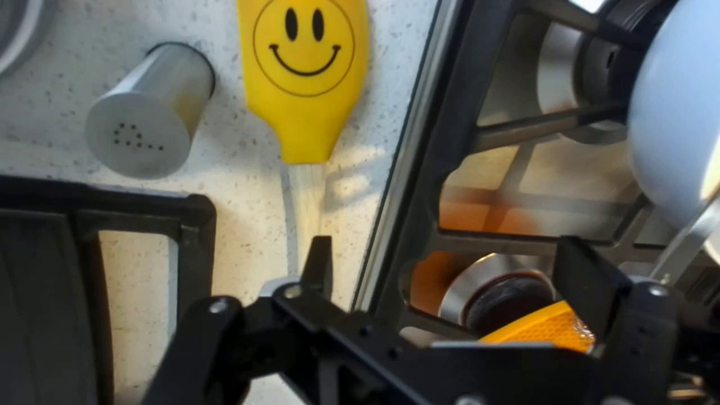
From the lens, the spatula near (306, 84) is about 21 centimetres away.
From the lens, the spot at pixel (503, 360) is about 9 centimetres away.
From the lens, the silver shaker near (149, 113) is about 14 centimetres away.
